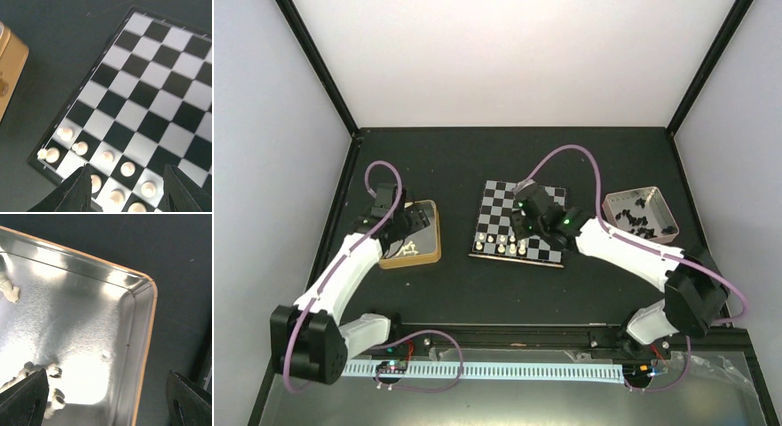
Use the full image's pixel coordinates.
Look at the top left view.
1. What is the remaining forward travel for the fingers to reach the board seen at (175, 97)? I need it in cm.
14.7 centimetres
2. Is the board seen at (175, 97) on the left or right of the gripper as seen in the photo?
right
